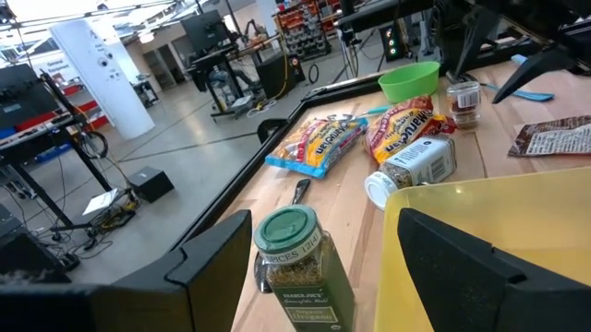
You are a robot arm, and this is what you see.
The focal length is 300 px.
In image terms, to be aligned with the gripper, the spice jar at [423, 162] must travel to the left.
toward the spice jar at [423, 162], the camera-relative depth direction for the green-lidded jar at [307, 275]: farther
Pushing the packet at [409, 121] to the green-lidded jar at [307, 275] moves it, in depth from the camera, closer
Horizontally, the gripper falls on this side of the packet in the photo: left
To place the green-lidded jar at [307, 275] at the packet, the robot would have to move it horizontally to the right in the image.
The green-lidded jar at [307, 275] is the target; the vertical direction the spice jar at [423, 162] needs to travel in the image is down.
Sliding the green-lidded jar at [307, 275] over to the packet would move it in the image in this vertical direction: up.
